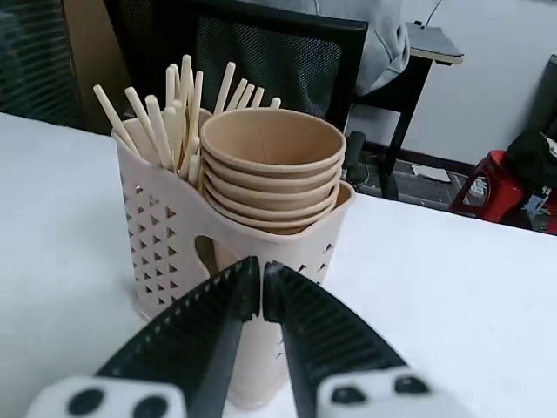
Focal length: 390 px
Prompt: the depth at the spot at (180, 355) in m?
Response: 0.089

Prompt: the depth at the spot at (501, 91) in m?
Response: 1.727

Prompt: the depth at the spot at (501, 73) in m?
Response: 1.692

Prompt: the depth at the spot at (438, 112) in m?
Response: 1.853

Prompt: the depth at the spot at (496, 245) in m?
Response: 0.456

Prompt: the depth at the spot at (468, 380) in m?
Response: 0.315

